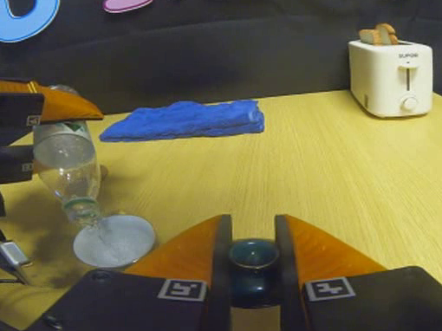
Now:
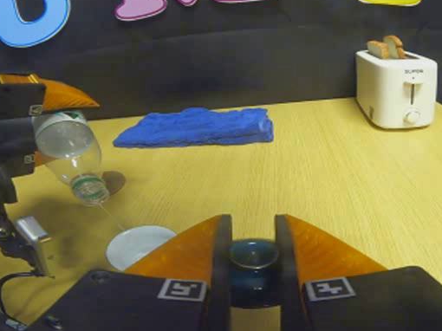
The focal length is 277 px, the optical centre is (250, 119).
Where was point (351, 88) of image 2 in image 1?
[345, 79]
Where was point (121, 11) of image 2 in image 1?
[110, 4]
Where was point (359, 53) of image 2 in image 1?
[351, 42]
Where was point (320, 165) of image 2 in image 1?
[313, 154]
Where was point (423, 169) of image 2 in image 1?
[424, 155]
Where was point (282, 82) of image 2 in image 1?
[273, 74]
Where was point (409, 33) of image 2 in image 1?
[402, 21]
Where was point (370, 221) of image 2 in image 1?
[370, 209]
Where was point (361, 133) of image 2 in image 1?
[356, 122]
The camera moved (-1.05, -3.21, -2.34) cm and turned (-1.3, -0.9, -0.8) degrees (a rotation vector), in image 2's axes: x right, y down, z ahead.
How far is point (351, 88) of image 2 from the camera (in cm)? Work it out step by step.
In image 1: (345, 79)
Lens distortion: too large to triangulate
Depth: about 66.2 cm
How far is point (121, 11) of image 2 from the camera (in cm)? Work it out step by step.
In image 1: (110, 4)
Lens distortion: too large to triangulate
Depth: about 57.6 cm
